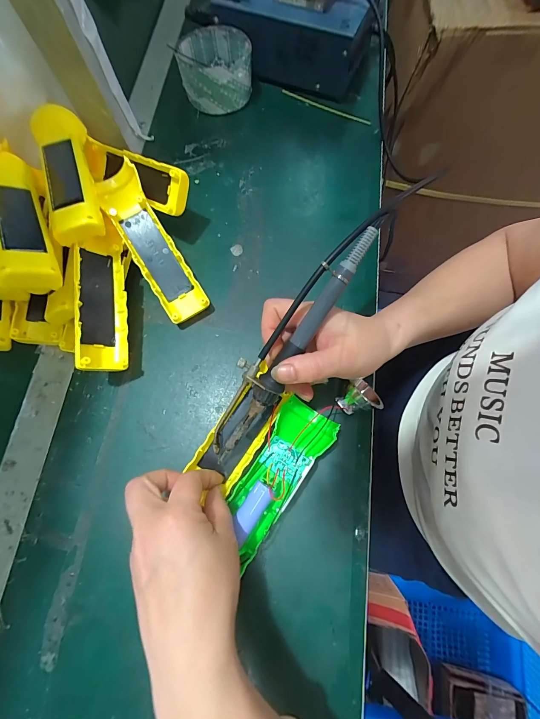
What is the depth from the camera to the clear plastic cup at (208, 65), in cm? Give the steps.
Edge pixels: (214, 25), (214, 115)
Physical size across the line of sight ~ 11.7 cm
Apparent size = 115 - 25 = 90 px
Focal length ~ 310 px
Distance = focal length * physical size / apparent size = 310 * 11.7 / 90 = 40.3 cm
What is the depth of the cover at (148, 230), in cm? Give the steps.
Edge pixels: (120, 155), (209, 302)
Physical size across the line of sight ~ 17.4 cm
Apparent size = sqrt((209 - 120)**2 + (302 - 155)**2) = 172 px
Distance = focal length * physical size / apparent size = 310 * 17.4 / 172 = 31.4 cm
